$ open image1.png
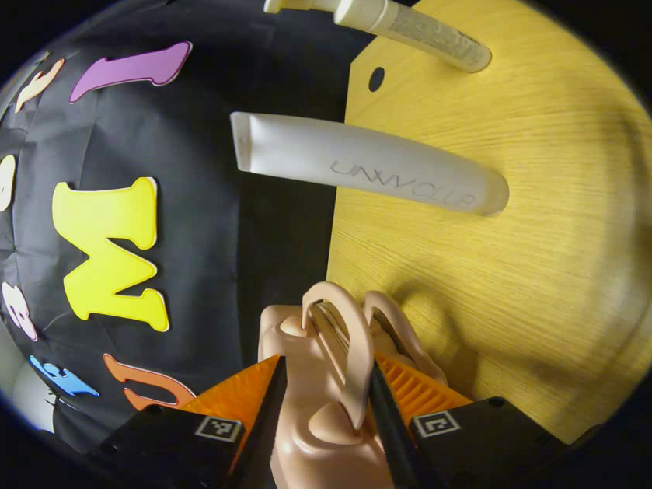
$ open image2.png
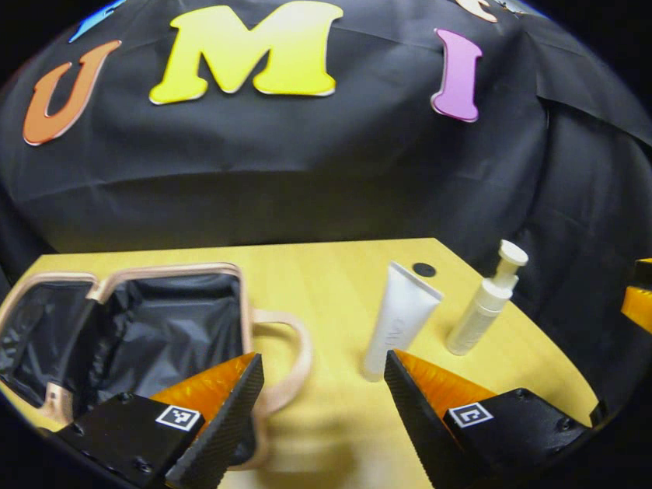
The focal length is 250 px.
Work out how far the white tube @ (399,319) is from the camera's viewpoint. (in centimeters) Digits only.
18.7
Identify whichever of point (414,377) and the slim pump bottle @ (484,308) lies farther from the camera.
slim pump bottle @ (484,308)
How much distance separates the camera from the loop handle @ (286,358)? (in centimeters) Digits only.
26.7
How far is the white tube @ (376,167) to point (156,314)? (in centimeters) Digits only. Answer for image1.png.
51.5
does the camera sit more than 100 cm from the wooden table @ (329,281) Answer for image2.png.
no
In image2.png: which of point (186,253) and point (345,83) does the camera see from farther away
point (186,253)
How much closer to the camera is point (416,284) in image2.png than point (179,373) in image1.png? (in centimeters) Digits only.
26.0
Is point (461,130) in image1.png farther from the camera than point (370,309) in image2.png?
no
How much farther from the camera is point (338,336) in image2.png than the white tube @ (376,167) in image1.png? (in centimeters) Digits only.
20.5
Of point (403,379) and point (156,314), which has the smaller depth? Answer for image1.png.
point (403,379)
